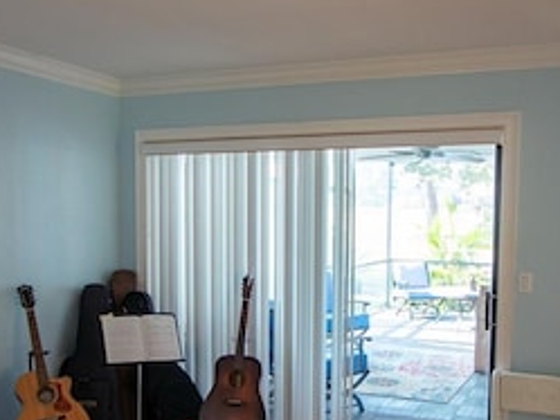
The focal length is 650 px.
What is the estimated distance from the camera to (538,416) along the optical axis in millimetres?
3489

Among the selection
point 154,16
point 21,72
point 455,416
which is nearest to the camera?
point 154,16

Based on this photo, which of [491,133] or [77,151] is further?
[77,151]

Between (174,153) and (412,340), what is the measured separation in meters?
4.02

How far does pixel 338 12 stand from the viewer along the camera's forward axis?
2.99 metres

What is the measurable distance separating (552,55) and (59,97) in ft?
9.48

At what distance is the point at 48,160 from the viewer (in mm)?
4104

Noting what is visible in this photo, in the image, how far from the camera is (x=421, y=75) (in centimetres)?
374

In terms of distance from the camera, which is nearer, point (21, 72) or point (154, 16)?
point (154, 16)

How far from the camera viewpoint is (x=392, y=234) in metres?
8.00

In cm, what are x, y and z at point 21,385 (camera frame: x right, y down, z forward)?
(-137, 95, 354)

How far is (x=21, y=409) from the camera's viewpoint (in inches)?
147

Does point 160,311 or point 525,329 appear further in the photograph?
point 160,311

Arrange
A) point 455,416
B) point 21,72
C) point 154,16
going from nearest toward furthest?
1. point 154,16
2. point 21,72
3. point 455,416

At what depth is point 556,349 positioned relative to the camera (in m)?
3.45

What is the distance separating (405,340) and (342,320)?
3412mm

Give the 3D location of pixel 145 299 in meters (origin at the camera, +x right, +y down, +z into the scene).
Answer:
(-0.86, 0.60, 4.26)

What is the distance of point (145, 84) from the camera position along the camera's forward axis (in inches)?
178

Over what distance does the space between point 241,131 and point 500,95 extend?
1600 millimetres

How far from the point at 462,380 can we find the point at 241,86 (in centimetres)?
331

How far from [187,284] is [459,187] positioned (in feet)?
14.7

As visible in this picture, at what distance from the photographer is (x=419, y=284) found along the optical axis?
807 cm

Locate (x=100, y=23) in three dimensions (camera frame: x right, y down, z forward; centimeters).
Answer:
(-84, -87, 328)
